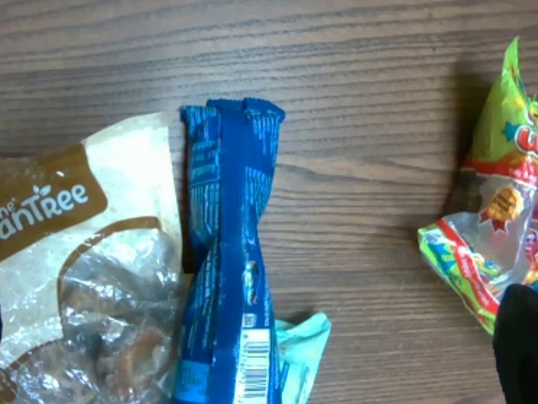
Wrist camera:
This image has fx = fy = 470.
Getting the TCP in line with the shiny blue foil packet takes 0.6 cm left and 12.0 cm down.
To center on the beige snack pouch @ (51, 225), the arm must translate left.
Depth-wise, along the approach, the shiny blue foil packet lies in front of the fingers by 8.2 cm.
The remaining forward travel before the fingers are even with the beige snack pouch is 11.6 cm.
